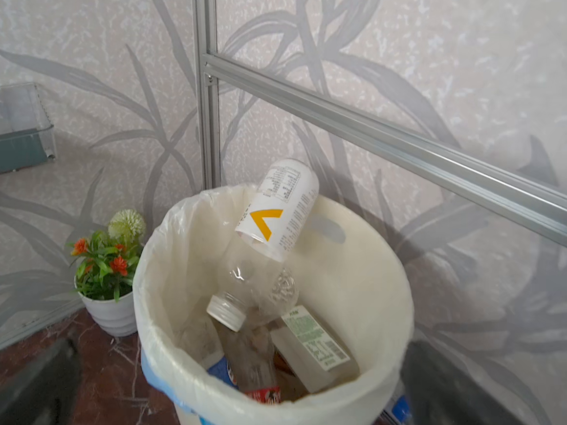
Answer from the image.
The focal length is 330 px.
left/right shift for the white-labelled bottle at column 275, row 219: right 1.8 inches
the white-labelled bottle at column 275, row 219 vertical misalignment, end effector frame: down 5.1 inches
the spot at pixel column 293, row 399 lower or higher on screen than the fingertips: lower
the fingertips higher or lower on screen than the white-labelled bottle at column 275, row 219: lower
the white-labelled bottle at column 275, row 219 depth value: 14.4 inches
